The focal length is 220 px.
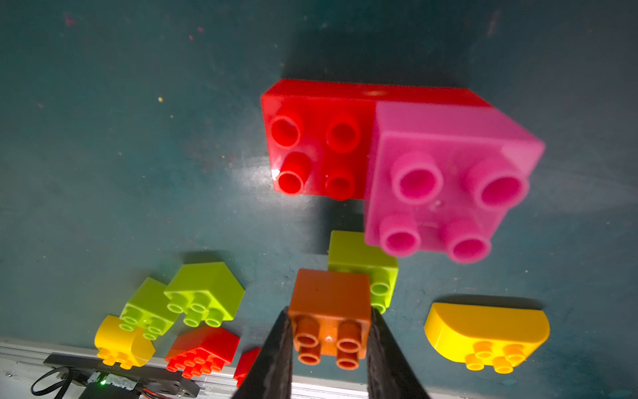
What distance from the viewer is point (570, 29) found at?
63 mm

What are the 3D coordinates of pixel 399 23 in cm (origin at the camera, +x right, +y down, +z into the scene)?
(2.3, -4.8, 6.6)

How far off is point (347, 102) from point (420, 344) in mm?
188

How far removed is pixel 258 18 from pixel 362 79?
0.04 metres

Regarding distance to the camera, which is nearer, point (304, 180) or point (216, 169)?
point (304, 180)

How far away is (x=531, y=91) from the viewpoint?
0.236 ft

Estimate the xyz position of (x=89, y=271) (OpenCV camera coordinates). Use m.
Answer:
(-0.175, 0.053, 0.168)

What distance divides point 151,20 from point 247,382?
107mm

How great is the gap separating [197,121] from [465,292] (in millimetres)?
164

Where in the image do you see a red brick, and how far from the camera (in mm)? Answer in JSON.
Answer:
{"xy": [311, 148], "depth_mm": 70}

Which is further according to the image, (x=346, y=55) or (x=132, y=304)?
(x=132, y=304)

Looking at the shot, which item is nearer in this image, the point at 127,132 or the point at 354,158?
the point at 354,158

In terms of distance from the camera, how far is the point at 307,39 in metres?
0.07

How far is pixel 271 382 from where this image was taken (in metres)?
0.06

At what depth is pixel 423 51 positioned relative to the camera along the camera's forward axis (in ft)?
0.23

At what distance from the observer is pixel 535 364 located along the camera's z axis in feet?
0.57

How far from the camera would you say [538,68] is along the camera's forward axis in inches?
2.70

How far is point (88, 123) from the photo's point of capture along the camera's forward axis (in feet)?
0.32
